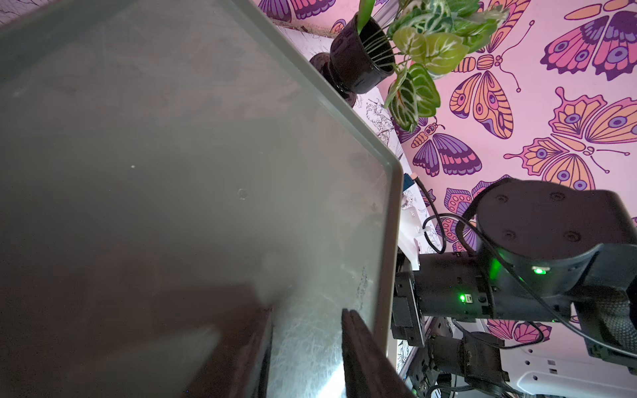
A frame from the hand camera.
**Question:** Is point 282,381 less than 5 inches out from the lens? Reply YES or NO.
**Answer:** YES

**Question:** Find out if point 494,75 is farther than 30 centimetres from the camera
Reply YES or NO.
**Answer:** YES

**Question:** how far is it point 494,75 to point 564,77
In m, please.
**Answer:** 0.120 metres

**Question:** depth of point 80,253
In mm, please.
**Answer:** 70 millimetres

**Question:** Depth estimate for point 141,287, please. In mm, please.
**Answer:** 76 millimetres

